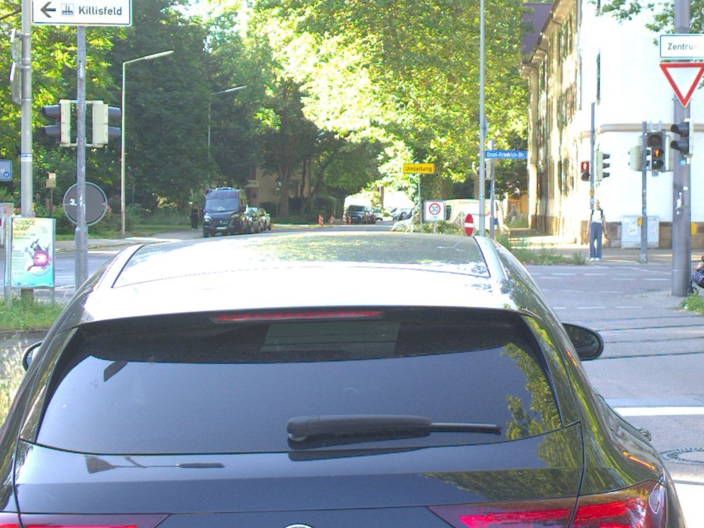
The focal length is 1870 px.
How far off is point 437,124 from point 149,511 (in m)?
59.4

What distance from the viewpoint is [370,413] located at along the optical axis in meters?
3.88

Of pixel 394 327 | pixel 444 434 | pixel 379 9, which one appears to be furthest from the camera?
pixel 379 9

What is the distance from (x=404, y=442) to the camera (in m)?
3.72

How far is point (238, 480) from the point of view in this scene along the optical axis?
12.3 feet

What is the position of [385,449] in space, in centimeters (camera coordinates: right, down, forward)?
(7, 37, 377)

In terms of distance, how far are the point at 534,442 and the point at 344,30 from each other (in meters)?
59.0

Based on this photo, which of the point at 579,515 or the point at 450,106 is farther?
the point at 450,106

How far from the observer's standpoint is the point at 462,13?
64063 mm

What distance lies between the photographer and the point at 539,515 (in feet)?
11.9

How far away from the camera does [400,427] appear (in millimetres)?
3928

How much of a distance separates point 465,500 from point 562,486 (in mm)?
255

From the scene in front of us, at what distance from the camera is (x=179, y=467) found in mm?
3755

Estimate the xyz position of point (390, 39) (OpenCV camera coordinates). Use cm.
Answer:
(139, -801, 6698)

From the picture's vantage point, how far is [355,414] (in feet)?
12.7

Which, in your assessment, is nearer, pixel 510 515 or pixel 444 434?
pixel 510 515

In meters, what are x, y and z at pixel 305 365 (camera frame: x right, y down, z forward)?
(-0.10, 0.22, 4.14)

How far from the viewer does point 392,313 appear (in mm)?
4108

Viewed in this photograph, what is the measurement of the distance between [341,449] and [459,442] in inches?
9.9

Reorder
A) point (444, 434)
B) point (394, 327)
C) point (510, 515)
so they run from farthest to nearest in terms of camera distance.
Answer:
point (394, 327), point (444, 434), point (510, 515)

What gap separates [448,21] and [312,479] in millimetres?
59226

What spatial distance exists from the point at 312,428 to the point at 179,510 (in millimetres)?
321
